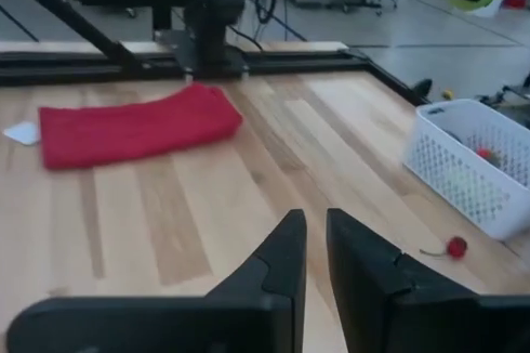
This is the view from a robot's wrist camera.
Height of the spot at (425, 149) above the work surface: 45 mm
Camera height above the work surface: 292 mm
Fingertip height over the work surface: 214 mm
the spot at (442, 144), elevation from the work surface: 67 mm
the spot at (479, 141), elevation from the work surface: 32 mm
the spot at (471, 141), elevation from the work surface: 24 mm
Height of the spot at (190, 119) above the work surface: 20 mm
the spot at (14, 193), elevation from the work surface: 0 mm
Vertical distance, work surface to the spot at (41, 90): 0 mm
